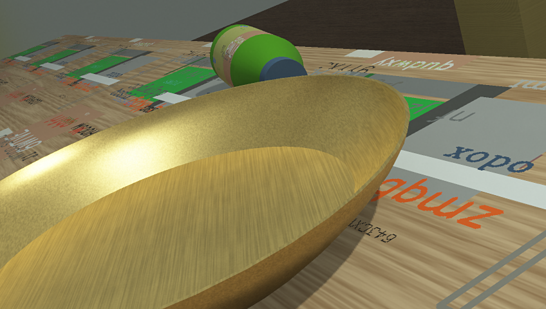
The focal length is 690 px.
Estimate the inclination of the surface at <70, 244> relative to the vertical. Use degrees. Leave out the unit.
90
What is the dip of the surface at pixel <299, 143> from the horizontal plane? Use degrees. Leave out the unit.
36
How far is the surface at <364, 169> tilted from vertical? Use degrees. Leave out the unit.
53
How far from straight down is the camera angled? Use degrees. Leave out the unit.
71
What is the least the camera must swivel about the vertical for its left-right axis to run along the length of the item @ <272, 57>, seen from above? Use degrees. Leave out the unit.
74
